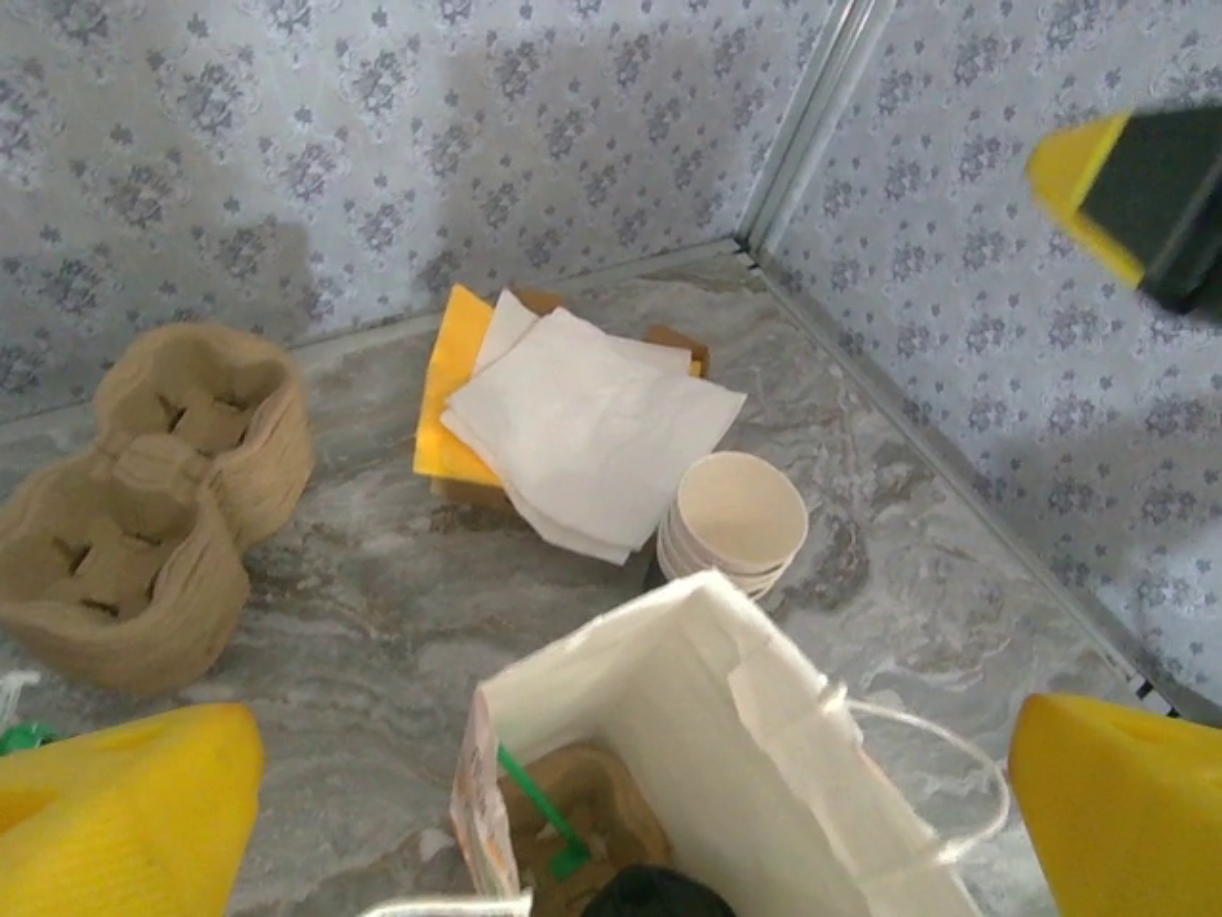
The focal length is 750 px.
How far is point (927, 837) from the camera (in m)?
0.273
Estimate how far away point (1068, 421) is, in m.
0.732
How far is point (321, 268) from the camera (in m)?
0.647
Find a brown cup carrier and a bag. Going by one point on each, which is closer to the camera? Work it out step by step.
Brown cup carrier: pixel (125, 587), depth ~ 42.9 cm
Bag: pixel (736, 736), depth ~ 35.1 cm
Comparison: 35.1 < 42.9
Answer: bag
